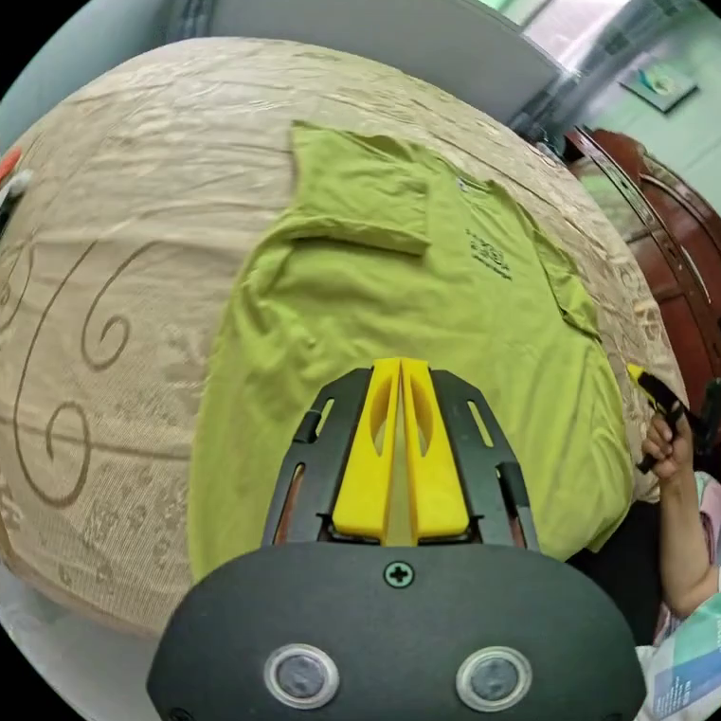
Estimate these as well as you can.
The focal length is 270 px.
From the camera, how far is point (x=315, y=134)? No need to be exact. Say it as you would aloud. -> thirty-nine centimetres
What is the depth value of point (x=604, y=357)? No need to be exact. Say it as you would aloud. -> forty-six centimetres
How much more remote from the camera is point (x=552, y=210) than point (x=408, y=140)? No need to be exact. Say it as you would aloud. -> twenty-five centimetres
What is the distance between the camera and point (x=415, y=271)? No need to be exact. Say it as you would aloud. -> thirty-three centimetres
Distance from point (x=604, y=357) to point (x=315, y=134)? No need to be exact. Say it as you would aloud. -> seventy-eight centimetres
What's the depth of point (x=218, y=229) in this frame? No need to be exact. Say it as you would aloud. -> twenty-seven centimetres
Please report the distance between the lens and point (x=614, y=269). No need to be exact. Say it as you would aloud. -> eighty-five centimetres
